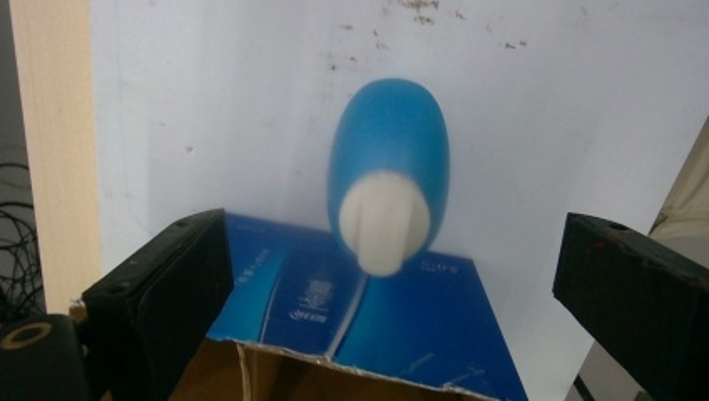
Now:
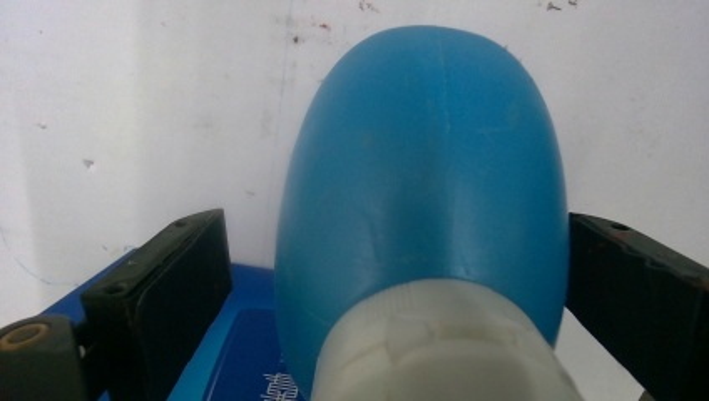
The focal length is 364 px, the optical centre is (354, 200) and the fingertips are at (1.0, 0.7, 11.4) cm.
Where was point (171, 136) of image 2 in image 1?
[247, 131]
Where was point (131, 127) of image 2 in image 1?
[220, 125]
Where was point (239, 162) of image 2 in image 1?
[292, 151]
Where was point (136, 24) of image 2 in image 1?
[230, 57]
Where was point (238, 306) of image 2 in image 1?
[286, 248]
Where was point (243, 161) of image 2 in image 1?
[294, 149]
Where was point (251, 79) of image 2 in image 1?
[303, 93]
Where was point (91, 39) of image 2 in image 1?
[200, 67]
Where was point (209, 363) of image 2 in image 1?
[268, 283]
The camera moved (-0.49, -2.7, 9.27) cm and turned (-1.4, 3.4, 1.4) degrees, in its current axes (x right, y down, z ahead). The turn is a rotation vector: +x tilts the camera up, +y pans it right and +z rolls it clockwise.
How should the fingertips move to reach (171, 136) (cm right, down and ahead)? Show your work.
Same point in image 1: (247, 131)
Lens distortion: small
With the camera's turn undone = (247, 131) rotated by (1.4, -3.4, -1.4) degrees = (221, 123)
Parallax in x = 221 - 171 = 50 px
Pixels from centre = 221 - 354 = -133 px
Depth = (focal length * move right - pixels from centre * move ahead) / parallax = (364 * (-0.49) - (-133) * 9.27) / 50 = (-178.36 - (-1232.91)) / 50 = 1054.55 / 50 = 21.1 cm
Right of the camera: about -10.8 cm
Down from the camera: about -3.8 cm
Offset = (right, down, depth) - fingertips = (-10.8, -3.8, 21.1) - (1.0, 0.7, 11.4) = (-11.8, -4.5, 9.7) cm
Would the fingertips close on that exact spot? no
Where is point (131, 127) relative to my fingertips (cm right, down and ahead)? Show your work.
Same point in image 1: (220, 125)
Lens distortion: small
With the camera's turn undone = (220, 125) rotated by (1.4, -3.4, -1.4) degrees = (192, 117)
Parallax in x = 192 - 131 = 61 px
Pixels from centre = 192 - 354 = -162 px
Depth = (focal length * move right - pixels from centre * move ahead) / parallax = (364 * (-0.49) - (-162) * 9.27) / 61 = (-178.36 - (-1501.74)) / 61 = 1323.38 / 61 = 21.7 cm
Right of the camera: about -13.5 cm
Down from the camera: about -4.4 cm
Offset = (right, down, depth) - fingertips = (-13.5, -4.4, 21.7) - (1.0, 0.7, 11.4) = (-14.5, -5.1, 10.3) cm
Would the fingertips close on that exact spot? no
